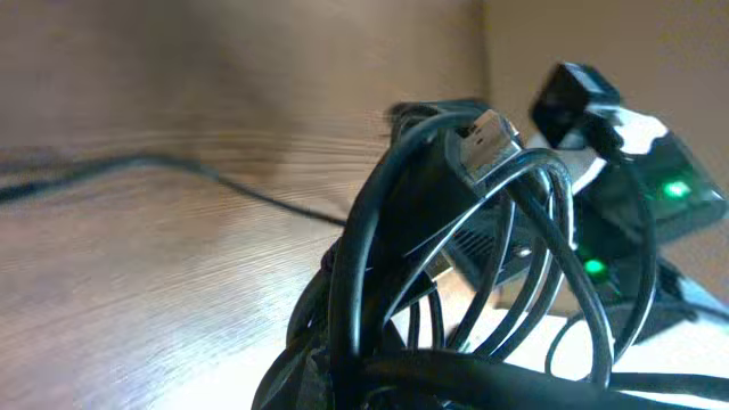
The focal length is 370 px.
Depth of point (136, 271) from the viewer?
approximately 22.6 cm

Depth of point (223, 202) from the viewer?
approximately 27.9 cm

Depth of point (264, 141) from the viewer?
approximately 31.2 cm

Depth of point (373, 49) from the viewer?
approximately 45.6 cm

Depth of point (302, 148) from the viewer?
approximately 35.1 cm

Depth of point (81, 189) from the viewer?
approximately 20.3 cm

